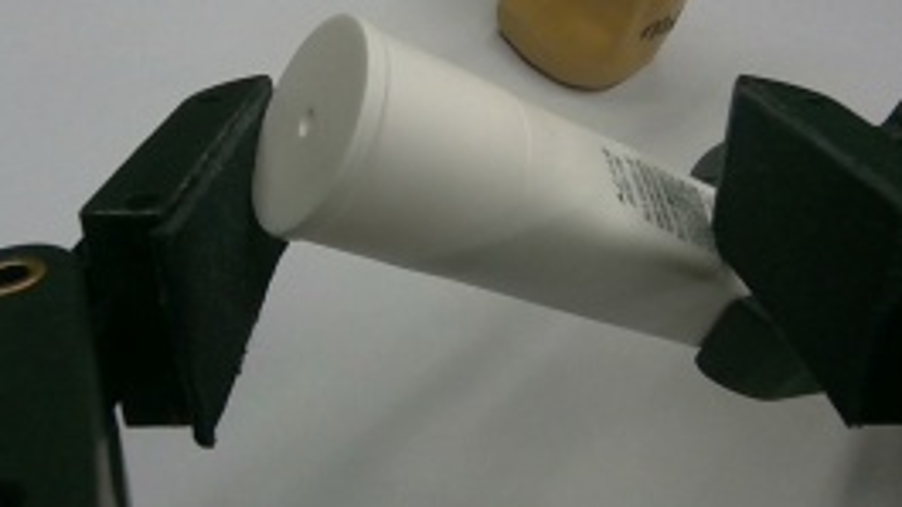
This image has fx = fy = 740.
[INFO] the white cylinder width (real) (centimetres): 2.1
[INFO] the white cylinder camera distance (centimetres): 7.1
